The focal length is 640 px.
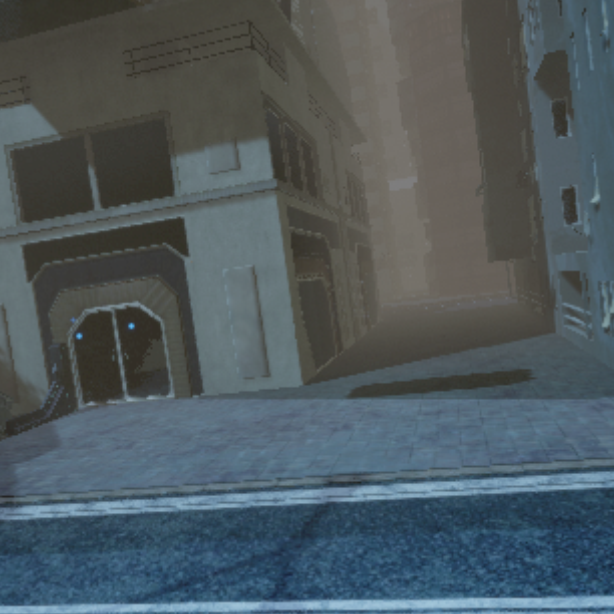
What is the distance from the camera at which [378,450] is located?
1124cm

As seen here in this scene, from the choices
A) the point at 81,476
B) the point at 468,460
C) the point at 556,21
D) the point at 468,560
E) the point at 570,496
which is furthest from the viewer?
the point at 556,21

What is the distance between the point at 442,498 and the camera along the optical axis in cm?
863

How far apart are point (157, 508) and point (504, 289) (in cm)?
5399

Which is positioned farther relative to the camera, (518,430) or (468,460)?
(518,430)

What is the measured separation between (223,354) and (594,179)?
37.6ft

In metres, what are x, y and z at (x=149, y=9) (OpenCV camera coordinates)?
(-4.74, -8.89, 19.39)

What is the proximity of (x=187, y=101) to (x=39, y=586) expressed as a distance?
15.7m

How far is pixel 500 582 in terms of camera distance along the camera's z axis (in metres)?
6.17

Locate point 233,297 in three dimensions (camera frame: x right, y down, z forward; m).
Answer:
(-2.29, -0.25, 19.86)

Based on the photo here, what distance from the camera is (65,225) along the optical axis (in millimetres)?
20923

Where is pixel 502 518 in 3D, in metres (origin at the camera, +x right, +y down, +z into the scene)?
(2.34, 2.56, 7.70)

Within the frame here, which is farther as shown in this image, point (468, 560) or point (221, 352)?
point (221, 352)

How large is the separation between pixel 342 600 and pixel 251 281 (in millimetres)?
14113

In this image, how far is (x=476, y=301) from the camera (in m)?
48.3

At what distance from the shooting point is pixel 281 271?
19538 mm

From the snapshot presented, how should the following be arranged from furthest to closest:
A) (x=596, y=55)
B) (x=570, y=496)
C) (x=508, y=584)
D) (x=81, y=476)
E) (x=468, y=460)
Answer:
(x=596, y=55) → (x=81, y=476) → (x=468, y=460) → (x=570, y=496) → (x=508, y=584)

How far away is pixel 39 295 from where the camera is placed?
21.4 m

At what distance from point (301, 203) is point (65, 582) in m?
17.1

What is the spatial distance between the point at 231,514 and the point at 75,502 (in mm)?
3369

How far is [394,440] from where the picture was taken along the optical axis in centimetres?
1178

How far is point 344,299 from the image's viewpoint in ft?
94.4

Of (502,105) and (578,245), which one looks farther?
(502,105)
